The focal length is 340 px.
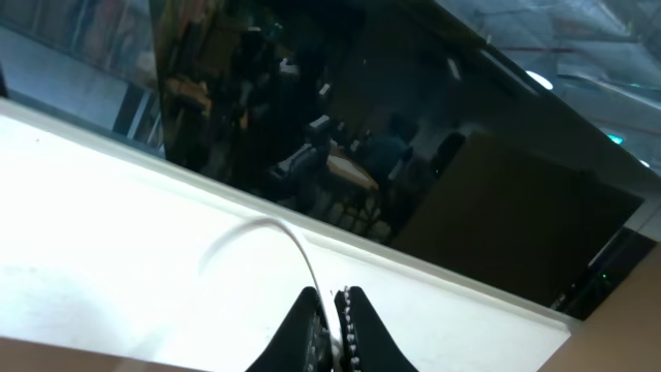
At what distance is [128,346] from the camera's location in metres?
0.619

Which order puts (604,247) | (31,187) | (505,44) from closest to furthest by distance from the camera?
(31,187), (505,44), (604,247)

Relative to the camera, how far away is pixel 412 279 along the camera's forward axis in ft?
2.337

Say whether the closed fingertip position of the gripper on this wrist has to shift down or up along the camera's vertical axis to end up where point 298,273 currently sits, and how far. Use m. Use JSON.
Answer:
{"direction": "down", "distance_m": 0.131}

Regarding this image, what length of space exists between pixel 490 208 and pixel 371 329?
2.513 ft

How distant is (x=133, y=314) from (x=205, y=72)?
44.3 centimetres

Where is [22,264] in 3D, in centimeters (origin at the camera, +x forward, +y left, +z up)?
(51.4, 48.1, -12.0)

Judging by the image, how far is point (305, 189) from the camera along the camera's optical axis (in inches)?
25.63

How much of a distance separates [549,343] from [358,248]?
0.682m

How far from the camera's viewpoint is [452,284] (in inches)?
29.37

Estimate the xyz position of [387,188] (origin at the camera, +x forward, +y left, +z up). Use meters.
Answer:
(0.685, -0.112, -0.005)

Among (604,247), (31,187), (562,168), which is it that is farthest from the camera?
(604,247)

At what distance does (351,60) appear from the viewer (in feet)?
1.909

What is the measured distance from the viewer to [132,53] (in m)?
0.520

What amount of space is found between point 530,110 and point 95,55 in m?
0.790

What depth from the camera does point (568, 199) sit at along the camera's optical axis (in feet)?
2.585

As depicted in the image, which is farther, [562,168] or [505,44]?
[562,168]

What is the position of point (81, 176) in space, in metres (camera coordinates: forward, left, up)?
(0.485, 0.368, 0.015)

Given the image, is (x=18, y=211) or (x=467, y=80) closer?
(x=18, y=211)

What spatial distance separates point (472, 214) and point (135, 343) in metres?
0.729

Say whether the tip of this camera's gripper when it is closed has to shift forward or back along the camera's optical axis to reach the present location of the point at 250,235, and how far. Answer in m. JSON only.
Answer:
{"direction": "forward", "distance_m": 0.488}

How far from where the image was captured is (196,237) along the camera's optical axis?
22.14 inches

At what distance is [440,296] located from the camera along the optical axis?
0.751 m

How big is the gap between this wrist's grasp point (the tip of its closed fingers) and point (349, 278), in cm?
59.8

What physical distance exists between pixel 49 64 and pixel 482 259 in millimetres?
921

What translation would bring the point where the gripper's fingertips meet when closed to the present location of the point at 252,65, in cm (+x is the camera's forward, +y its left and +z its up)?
(46.2, 13.3, 23.5)

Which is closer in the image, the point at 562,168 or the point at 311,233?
the point at 311,233
